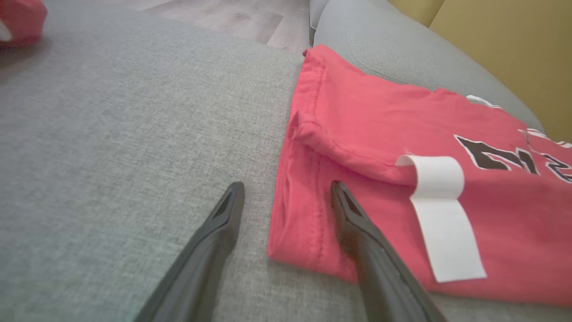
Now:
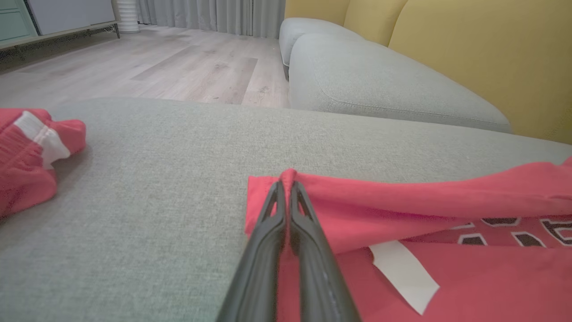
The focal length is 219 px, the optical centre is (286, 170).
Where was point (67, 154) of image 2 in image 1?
[6, 35]
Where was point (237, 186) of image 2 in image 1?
[233, 124]
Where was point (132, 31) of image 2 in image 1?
out of view
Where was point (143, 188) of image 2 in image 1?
[99, 100]
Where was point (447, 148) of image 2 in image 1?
hidden
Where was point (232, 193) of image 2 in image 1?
[223, 132]
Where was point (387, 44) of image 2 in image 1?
[428, 25]
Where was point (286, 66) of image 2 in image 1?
[312, 29]
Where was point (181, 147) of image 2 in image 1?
[168, 64]
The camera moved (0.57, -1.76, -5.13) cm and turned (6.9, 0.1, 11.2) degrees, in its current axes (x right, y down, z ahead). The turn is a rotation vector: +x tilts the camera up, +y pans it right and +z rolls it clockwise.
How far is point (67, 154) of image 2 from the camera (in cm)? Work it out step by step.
In image 1: (6, 35)
Lens distortion: too large to triangulate
Depth: about 16.7 cm
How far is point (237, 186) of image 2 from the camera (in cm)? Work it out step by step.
In image 1: (233, 124)
Lens distortion: small
With the camera's turn undone = (233, 124) rotated by (-6.9, -0.1, -11.2) degrees = (228, 162)
Parallax in y = 162 - 186 = -24 px
Pixels from centre = 162 - 170 = -8 px
Depth = (focal length * move down - pixels from centre * move ahead) / parallax = (219 * (-1.76) - (-8) * (-5.13)) / (-24) = (-385.44 - 41.04) / (-24) = -426.48 / (-24) = 17.8 cm
